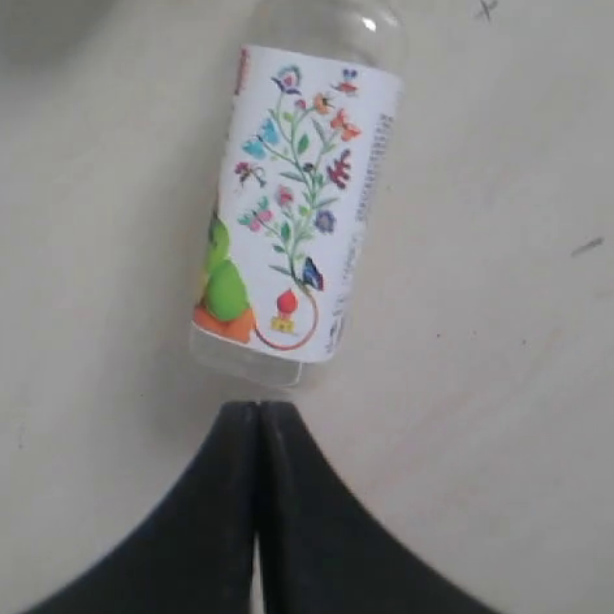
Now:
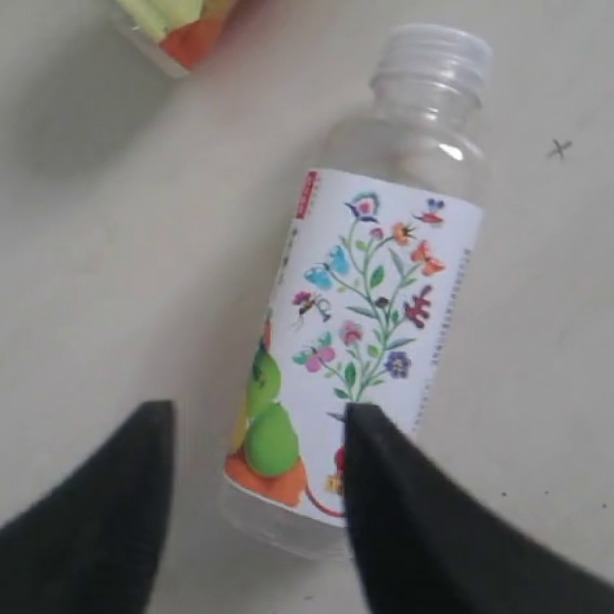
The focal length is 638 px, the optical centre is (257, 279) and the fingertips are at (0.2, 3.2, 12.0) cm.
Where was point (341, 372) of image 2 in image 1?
[278, 230]
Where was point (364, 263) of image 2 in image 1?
[291, 133]
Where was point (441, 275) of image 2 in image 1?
[358, 139]
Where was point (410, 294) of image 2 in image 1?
[331, 159]
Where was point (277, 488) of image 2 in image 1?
[232, 329]
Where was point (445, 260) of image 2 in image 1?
[361, 126]
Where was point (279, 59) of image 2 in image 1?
out of view
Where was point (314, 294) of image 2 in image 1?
[250, 163]
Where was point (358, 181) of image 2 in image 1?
[281, 56]
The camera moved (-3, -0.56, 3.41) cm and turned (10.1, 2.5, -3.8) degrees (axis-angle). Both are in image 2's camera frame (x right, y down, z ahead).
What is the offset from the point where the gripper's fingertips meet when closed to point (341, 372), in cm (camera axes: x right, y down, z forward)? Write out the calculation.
Same point in image 1: (278, 230)
Lens distortion: small
Corrected for the turn = (278, 230) rotated by (-10.1, -2.5, 3.8) degrees = (250, 343)
Shift in x = 250 - 341 = -91 px
Pixels from centre = 250 - 257 = -7 px
Depth = (focal length · move right - pixels from centre · move ahead) / shift = (638 · (-3) - (-7) · 3.41) / (-91) = (-1914 - (-23.87)) / (-91) = -1890.13 / (-91) = 20.8 cm
Right of the camera = (x - centre x) · depth / focal length = (341 - 257) · 20.8 / 638 = 2.7 cm
Down from the camera = (y - centre y) · depth / focal length = (372 - 279) · 20.8 / 638 = 3.0 cm
Offset = (right, down, depth) - fingertips = (2.7, 3.0, 20.8) - (0.2, 3.2, 12.0) = (2.5, -0.2, 8.8) cm
Would the fingertips close on that exact spot? no
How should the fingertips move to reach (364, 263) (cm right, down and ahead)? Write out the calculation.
Same point in image 1: (291, 133)
Lens distortion: small
Corrected for the turn = (291, 133) rotated by (-10.1, -2.5, 3.8) degrees = (268, 250)
Shift in x = 268 - 364 = -96 px
Pixels from centre = 268 - 257 = 11 px
Depth = (focal length · move right - pixels from centre · move ahead) / shift = (638 · (-3) - 11 · 3.41) / (-96) = (-1914 - 37.51) / (-96) = -1951.51 / (-96) = 20.3 cm
Right of the camera = (x - centre x) · depth / focal length = (364 - 257) · 20.3 / 638 = 3.4 cm
Down from the camera = (y - centre y) · depth / focal length = (263 - 279) · 20.3 / 638 = -0.5 cm
Offset = (right, down, depth) - fingertips = (3.4, -0.5, 20.3) - (0.2, 3.2, 12.0) = (3.2, -3.7, 8.3) cm
Would the fingertips close on that exact spot? no
